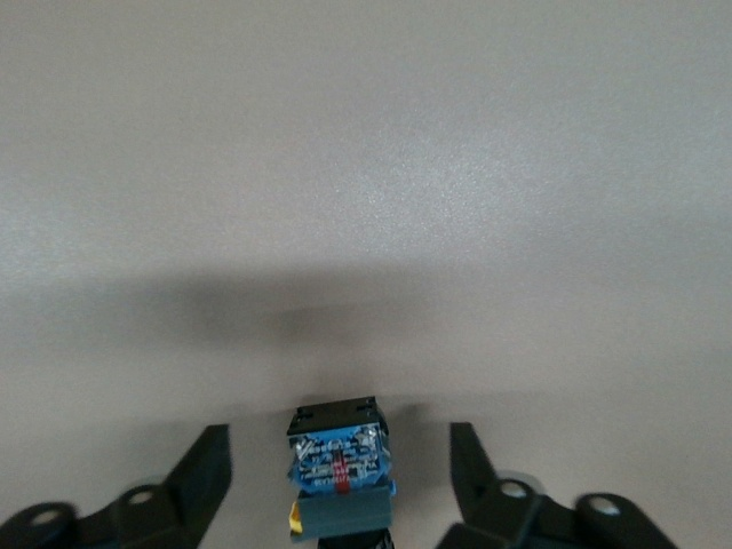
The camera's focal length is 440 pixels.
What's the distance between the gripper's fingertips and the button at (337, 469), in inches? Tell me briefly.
Straight-line range from the fingertips to the button at (337, 469): 0.7 in.
